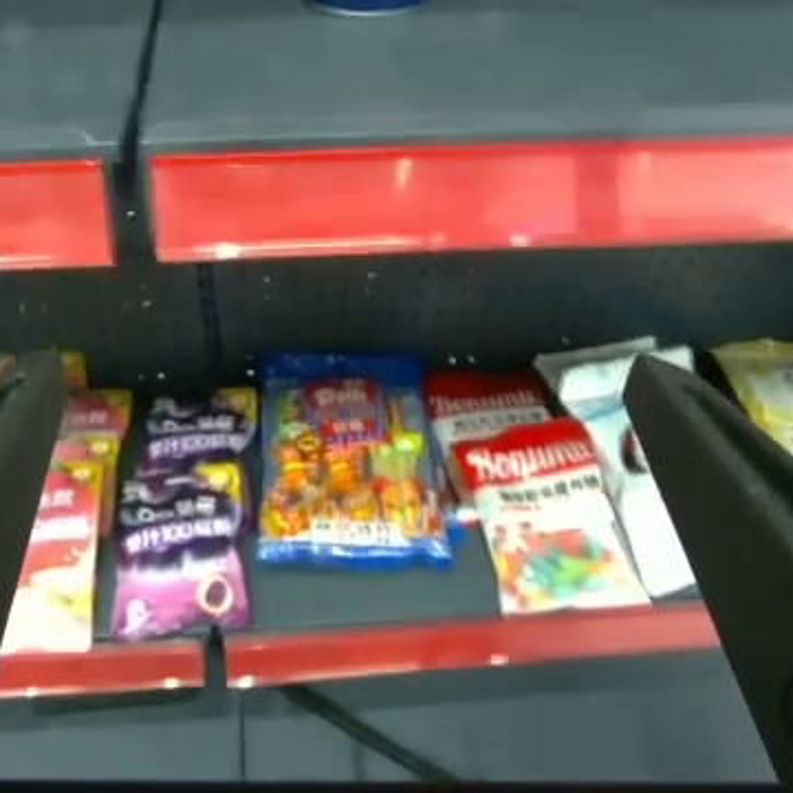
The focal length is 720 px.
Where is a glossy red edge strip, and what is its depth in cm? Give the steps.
Pixel: (578, 194)
Endpoints: (576, 142), (579, 245)
Size in the image = sqrt((579 - 576)^2 + (245 - 142)^2) = 103 px
Real size: about 4.0 cm
Distance from the camera = focal length * real size / size in the image = 720 * 4.0 / 103 = 28.0 cm
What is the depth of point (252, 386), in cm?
76.3
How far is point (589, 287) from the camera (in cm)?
72.8
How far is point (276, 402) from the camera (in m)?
0.70
